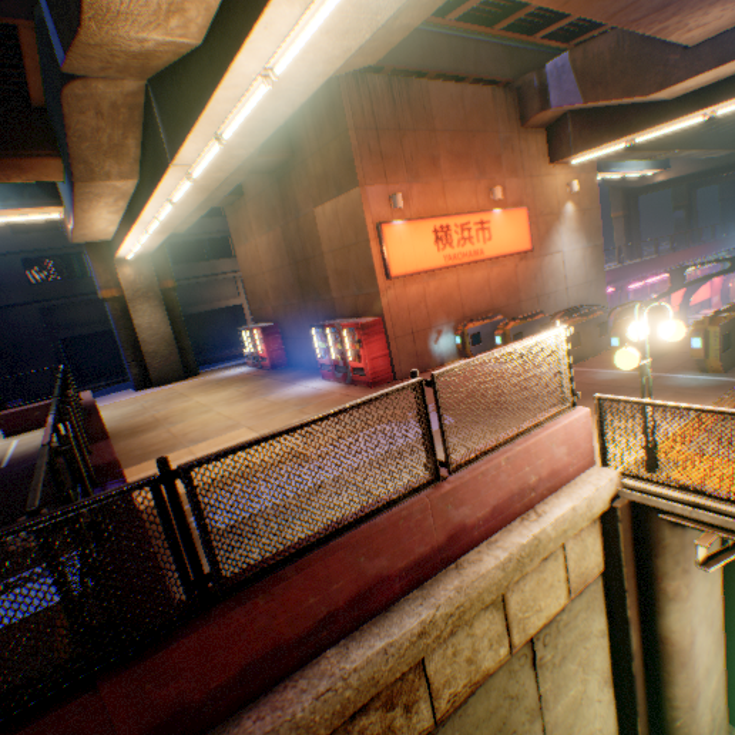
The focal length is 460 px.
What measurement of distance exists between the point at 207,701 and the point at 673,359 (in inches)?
450

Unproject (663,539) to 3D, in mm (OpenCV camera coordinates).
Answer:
(4032, 2337, 5875)

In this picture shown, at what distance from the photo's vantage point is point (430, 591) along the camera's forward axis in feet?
15.1

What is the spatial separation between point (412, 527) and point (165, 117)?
29.1 feet

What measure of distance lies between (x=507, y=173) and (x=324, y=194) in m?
6.79

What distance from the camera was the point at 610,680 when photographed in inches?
262

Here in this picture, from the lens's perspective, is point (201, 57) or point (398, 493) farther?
point (201, 57)

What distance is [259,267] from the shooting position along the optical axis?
69.8ft

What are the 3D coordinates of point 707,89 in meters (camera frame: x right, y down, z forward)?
(9.92, -8.11, 12.64)

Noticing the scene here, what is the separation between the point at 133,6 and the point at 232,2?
1159 millimetres

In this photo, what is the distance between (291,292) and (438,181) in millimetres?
7602

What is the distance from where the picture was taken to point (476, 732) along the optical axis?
5093mm

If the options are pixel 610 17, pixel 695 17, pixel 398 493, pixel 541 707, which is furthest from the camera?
pixel 695 17

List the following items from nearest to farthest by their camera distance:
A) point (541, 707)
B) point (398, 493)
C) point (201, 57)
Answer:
point (398, 493) → point (541, 707) → point (201, 57)

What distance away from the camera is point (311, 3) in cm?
498

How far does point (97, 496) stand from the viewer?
323 centimetres

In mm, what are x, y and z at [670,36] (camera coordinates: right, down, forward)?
(7562, -8245, 10899)

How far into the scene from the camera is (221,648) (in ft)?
12.1

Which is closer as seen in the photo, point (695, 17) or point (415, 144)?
point (695, 17)

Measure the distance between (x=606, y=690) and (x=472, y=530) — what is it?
13.7 ft

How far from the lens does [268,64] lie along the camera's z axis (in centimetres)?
611

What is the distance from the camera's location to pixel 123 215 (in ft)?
53.4

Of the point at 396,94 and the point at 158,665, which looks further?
the point at 396,94
